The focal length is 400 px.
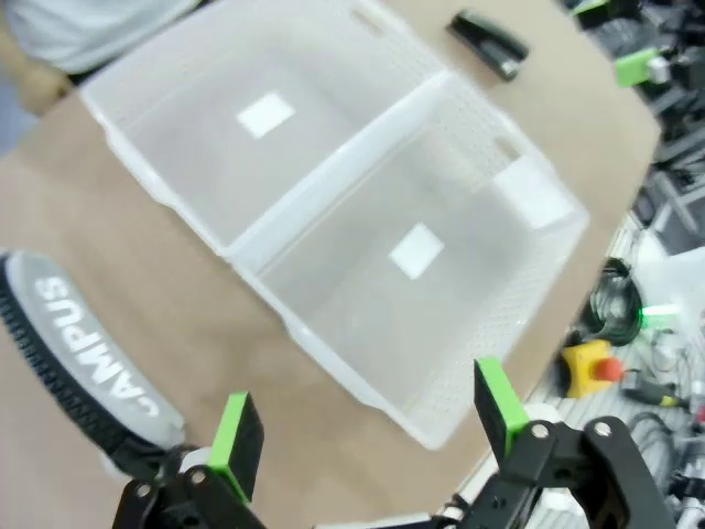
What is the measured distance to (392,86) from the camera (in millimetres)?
426

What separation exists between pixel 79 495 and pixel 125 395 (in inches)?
5.04

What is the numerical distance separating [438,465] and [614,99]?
2.084 ft

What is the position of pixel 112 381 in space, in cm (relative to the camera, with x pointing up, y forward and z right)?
(-7.9, 25.1, -17.0)

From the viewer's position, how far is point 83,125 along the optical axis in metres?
0.337

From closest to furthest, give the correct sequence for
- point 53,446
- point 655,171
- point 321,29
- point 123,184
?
point 53,446, point 123,184, point 321,29, point 655,171

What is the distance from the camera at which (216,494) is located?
3.67 inches

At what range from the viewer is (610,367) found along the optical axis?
49.2cm

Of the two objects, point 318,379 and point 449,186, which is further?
point 449,186

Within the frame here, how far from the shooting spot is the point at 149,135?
36.2cm

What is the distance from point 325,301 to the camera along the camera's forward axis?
0.381m

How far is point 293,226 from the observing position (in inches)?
14.11

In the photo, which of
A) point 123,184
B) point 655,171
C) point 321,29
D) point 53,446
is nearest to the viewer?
point 53,446

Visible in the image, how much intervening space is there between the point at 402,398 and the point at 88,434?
27.8 cm

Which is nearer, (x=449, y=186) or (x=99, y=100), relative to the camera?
(x=99, y=100)

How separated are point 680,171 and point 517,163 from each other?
6.743ft

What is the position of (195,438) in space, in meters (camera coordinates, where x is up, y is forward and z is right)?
(-0.142, 0.309, -0.129)

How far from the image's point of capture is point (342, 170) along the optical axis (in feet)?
1.159

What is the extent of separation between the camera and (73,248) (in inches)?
12.27

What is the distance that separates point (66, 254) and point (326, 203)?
0.843ft

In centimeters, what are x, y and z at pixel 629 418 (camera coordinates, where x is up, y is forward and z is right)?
(-27.5, 58.6, 53.9)

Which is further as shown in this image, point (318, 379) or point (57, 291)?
point (318, 379)

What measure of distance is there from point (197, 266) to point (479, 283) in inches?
11.52
